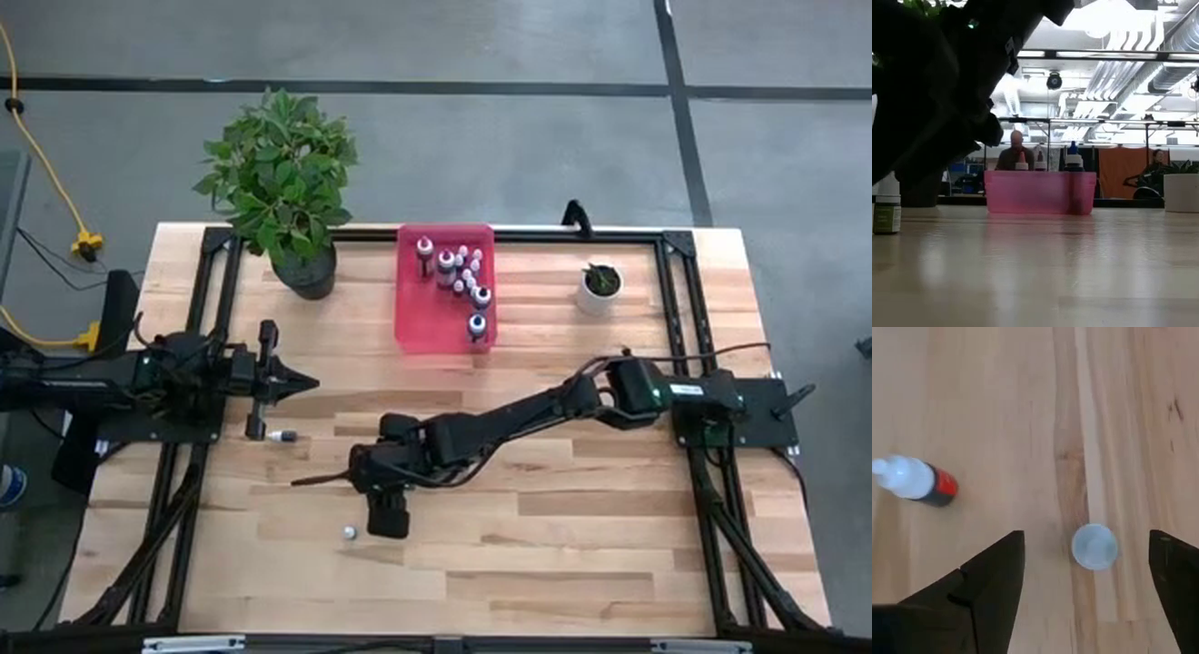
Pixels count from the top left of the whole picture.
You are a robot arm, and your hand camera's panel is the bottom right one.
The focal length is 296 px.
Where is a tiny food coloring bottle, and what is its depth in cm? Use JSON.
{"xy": [915, 481], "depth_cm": 12.1}
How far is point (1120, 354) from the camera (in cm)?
16.1
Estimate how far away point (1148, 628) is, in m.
0.135
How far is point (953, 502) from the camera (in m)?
0.153
